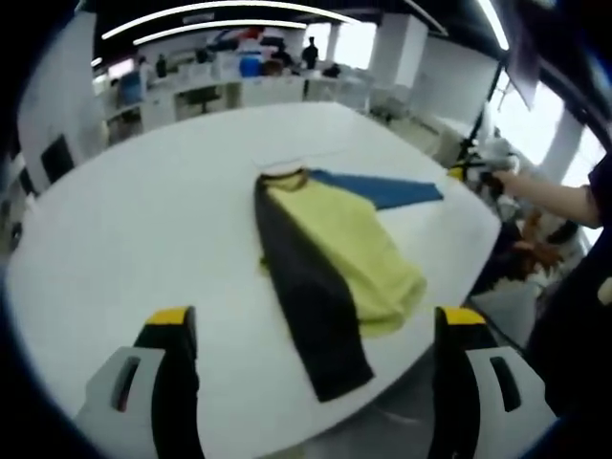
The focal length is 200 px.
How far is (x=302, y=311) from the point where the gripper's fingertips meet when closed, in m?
0.17

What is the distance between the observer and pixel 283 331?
10.56 inches

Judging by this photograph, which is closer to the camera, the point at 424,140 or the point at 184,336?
the point at 184,336

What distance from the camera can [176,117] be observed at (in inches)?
65.47

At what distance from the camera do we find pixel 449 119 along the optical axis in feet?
11.32

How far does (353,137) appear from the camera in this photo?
2.531ft

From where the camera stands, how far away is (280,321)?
278 millimetres

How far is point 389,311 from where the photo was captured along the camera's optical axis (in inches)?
11.35

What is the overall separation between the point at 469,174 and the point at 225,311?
0.60m

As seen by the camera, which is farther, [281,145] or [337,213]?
[281,145]

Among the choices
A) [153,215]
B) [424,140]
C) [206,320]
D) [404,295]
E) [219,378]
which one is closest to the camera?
[219,378]

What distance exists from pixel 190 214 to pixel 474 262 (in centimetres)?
70.3

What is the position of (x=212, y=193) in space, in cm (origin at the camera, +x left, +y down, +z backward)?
(24.1, -7.3, -44.0)

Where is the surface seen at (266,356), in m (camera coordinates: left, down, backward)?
(0.067, 0.186, -0.238)

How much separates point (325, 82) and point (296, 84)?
1.981ft

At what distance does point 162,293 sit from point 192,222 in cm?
16.6

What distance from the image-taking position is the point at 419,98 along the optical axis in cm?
379.6

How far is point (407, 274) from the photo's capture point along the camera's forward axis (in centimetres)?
33.6

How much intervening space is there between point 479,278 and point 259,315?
1.669 ft

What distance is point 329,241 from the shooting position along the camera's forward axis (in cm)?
36.4

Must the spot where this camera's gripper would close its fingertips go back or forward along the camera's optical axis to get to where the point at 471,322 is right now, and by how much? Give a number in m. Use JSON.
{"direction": "back", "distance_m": 0.048}

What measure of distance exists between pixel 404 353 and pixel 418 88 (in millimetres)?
5481

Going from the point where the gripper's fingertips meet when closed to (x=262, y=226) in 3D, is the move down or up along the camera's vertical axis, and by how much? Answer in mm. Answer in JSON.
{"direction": "up", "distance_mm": 47}

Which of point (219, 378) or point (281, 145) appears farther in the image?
point (281, 145)

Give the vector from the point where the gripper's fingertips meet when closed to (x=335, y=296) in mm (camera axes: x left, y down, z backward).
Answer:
(-35, 59, -169)

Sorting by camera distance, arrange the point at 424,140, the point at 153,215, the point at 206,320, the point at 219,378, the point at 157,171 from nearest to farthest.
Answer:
the point at 219,378
the point at 206,320
the point at 153,215
the point at 157,171
the point at 424,140

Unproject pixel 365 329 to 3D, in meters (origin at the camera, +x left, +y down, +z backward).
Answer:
(-0.082, 0.165, -0.282)
